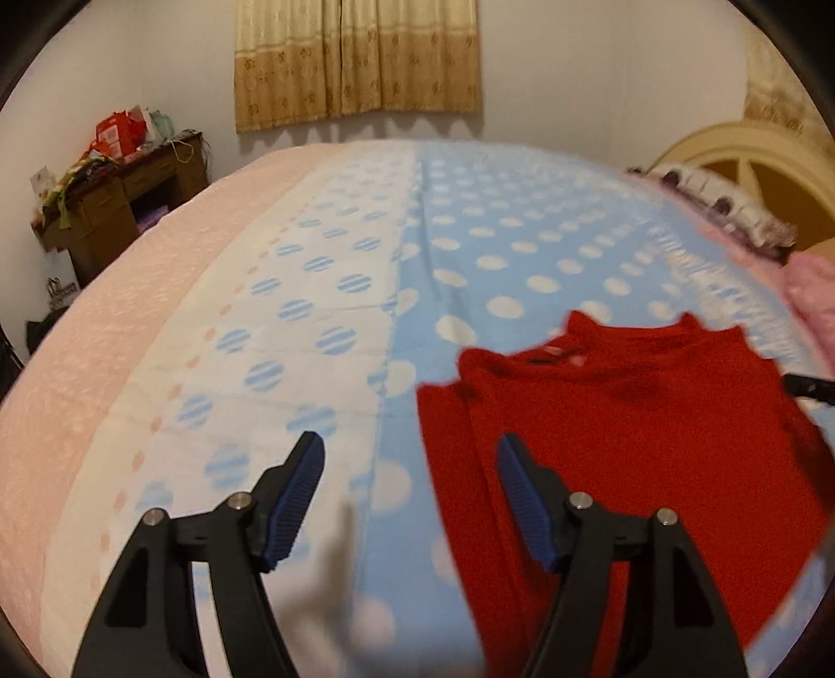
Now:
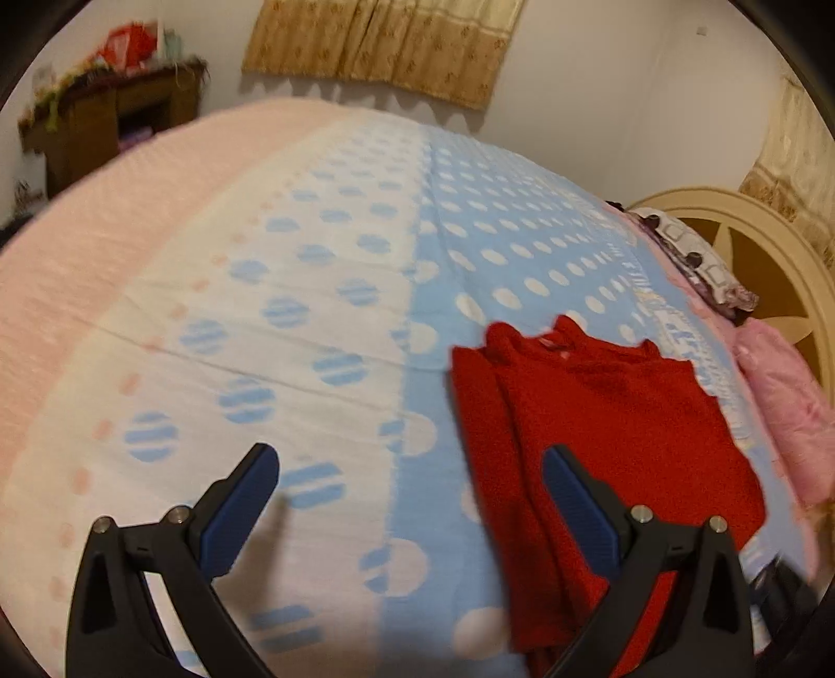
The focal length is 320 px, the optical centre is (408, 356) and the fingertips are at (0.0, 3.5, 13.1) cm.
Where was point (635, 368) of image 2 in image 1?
[671, 356]
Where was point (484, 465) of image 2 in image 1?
[457, 513]
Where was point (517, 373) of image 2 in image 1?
[498, 401]
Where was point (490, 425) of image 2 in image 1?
[465, 467]
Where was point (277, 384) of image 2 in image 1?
[255, 448]
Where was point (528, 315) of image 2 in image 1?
[532, 320]
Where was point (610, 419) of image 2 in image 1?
[642, 429]
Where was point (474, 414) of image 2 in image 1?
[445, 458]
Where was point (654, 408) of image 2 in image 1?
[697, 397]
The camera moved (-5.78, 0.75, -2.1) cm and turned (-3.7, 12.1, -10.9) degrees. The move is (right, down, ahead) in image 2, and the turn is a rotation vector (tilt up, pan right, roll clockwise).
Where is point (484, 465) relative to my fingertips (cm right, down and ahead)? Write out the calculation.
Match in image 1: (457, 513)
Lens distortion: small
Without the rotation = (457, 513) rotated by (3.7, -12.1, 10.9) degrees = (361, 488)
Disparity in x = 361 − 484 = -123 px
Pixels from centre = 361 − 408 = -47 px
Depth = (focal length × move right − pixels from centre × move ahead) ÷ disparity = (320 × (-5.78) − (-47) × (-2.1)) ÷ (-123) = (-1849.6 − 98.7) ÷ (-123) = -1948.3 ÷ (-123) = 15.8 cm
Right of the camera ≈ 4.0 cm
Down from the camera ≈ 5.8 cm
From the fingertips = (right, down, depth) − fingertips = (4.0, 5.8, 15.8) − (0.0, 3.5, 13.1) = (4.0, 2.3, 2.7) cm
Would closing now pinch that exact spot? no
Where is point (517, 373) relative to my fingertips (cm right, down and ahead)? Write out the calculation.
Match in image 1: (498, 401)
Lens distortion: small
Without the rotation = (498, 401) rotated by (3.7, -12.1, 10.9) degrees = (420, 388)
Disparity in x = 420 − 517 = -97 px
Pixels from centre = 420 − 408 = 12 px
Depth = (focal length × move right − pixels from centre × move ahead) ÷ disparity = (320 × (-5.78) − 12 × (-2.1)) ÷ (-97) = (-1849.6 − (-25.2)) ÷ (-97) = -1824.4 ÷ (-97) = 18.8 cm
Right of the camera ≈ 6.7 cm
Down from the camera ≈ 1.0 cm
From the fingertips = (right, down, depth) − fingertips = (6.7, 1.0, 18.8) − (0.0, 3.5, 13.1) = (6.7, -2.5, 5.7) cm
Would closing now pinch that exact spot? no
